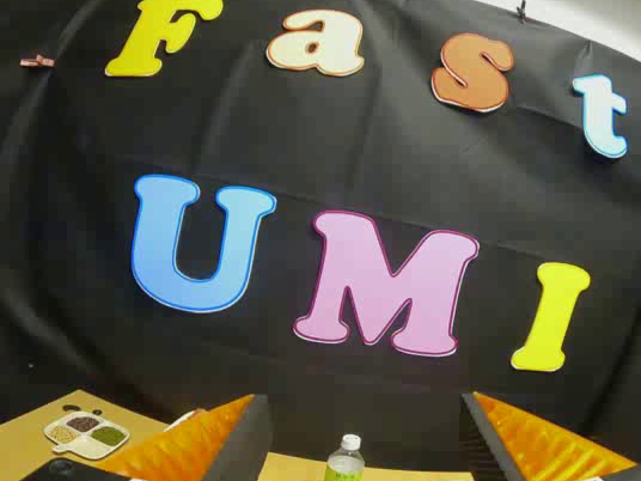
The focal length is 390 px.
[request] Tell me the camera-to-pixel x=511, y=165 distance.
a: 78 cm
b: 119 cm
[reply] a
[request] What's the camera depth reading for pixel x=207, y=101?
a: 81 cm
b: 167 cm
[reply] a
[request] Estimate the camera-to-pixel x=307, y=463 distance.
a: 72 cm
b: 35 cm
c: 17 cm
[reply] a
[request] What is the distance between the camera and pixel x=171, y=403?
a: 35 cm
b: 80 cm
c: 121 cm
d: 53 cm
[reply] b
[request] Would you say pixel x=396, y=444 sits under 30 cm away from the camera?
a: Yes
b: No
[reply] b
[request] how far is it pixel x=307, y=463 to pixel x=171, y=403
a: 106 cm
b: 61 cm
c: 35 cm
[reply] c
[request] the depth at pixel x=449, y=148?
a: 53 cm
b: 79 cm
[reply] b
